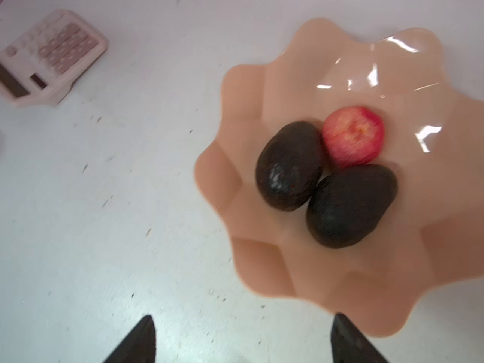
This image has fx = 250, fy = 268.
From the camera's view, relative to the pink calculator, the bowl seen at (439, 240) is on the right.
If the robot picked up the bowl seen at (439, 240), it would carry it to the small red apple by moving it to the left in the frame.
the bowl seen at (439, 240) is the destination; in depth from the camera, the pink calculator goes closer
